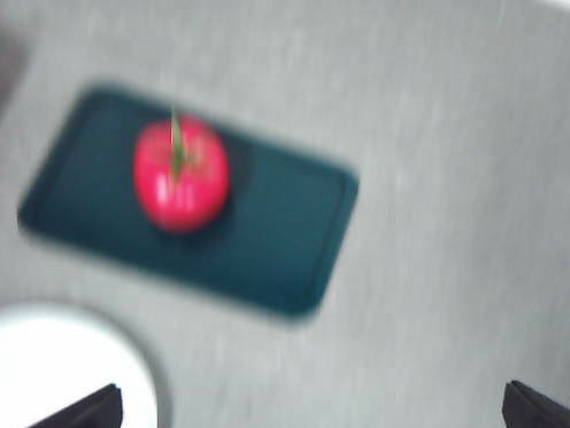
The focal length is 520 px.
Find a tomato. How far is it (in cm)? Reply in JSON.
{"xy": [182, 169], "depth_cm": 40.1}
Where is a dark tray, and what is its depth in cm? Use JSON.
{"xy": [269, 250], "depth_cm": 46.0}
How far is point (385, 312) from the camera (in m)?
0.463
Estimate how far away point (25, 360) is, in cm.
40.8
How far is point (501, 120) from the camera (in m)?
0.530
